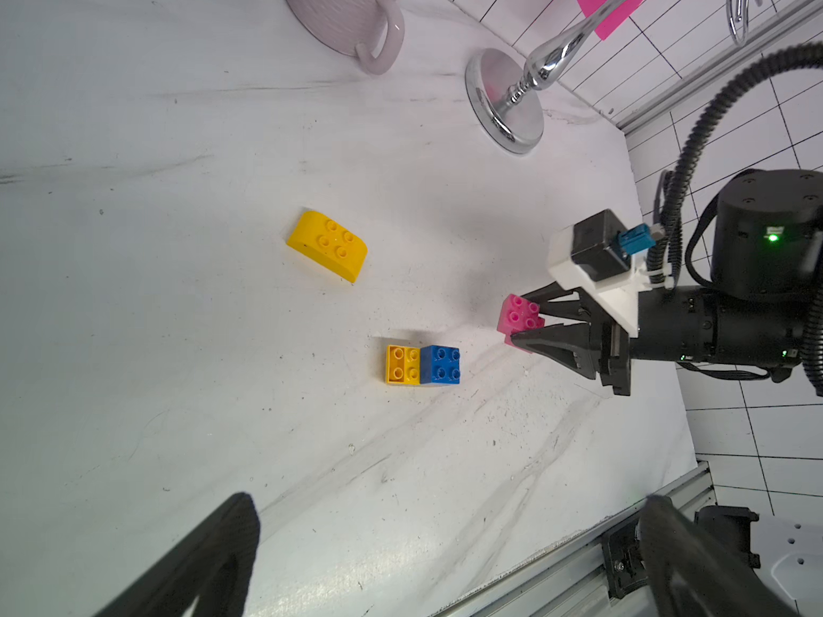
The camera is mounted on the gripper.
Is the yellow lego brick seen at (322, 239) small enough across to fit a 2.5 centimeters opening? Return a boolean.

false

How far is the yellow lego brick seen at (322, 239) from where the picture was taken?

Maybe 29.9 centimeters.

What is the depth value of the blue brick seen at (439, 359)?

It's 32.1 centimeters away.

